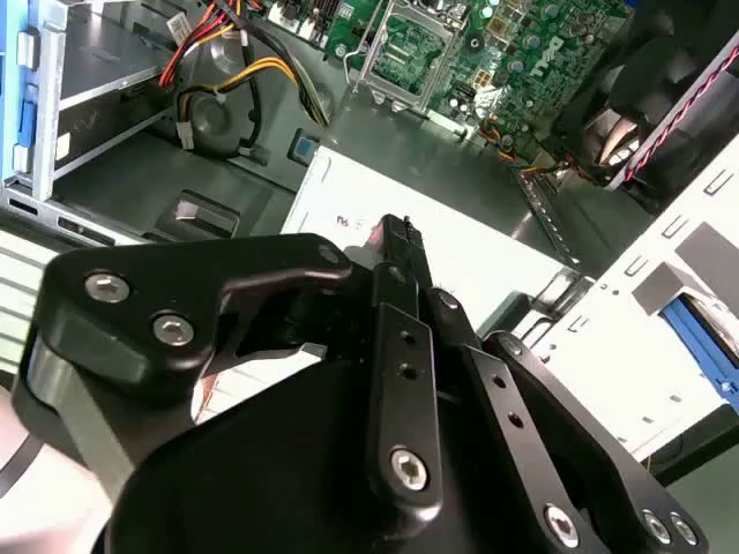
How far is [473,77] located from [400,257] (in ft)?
0.70

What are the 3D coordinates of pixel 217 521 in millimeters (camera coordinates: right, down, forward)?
(-18, 30, 54)

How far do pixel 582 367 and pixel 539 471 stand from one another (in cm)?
44.4

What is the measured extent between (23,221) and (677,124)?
290mm

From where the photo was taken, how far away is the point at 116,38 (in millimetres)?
281

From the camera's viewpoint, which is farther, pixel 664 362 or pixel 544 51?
pixel 664 362

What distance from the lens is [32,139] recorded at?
0.648 feet

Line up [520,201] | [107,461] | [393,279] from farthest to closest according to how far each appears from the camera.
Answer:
[520,201], [393,279], [107,461]

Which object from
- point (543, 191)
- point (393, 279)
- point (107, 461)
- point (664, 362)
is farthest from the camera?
point (664, 362)

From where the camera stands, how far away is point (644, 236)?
7.55 inches

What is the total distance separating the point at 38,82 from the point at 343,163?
0.13 m

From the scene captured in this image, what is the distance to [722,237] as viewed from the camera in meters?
0.32

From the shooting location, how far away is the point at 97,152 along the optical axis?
0.25 meters

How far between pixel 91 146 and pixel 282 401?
0.759 ft

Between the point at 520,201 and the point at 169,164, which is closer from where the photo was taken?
the point at 520,201

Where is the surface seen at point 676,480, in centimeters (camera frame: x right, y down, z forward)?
(125.3, 83.8, 183.8)

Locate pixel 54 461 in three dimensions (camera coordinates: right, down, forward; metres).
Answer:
(-0.267, 0.159, 0.385)

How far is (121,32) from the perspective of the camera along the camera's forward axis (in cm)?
29.3

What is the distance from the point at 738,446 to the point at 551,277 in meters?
2.04

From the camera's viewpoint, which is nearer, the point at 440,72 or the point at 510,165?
the point at 440,72

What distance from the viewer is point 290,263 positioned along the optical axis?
0.343 feet

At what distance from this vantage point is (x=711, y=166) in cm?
17.4

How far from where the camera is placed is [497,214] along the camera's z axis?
0.761 feet
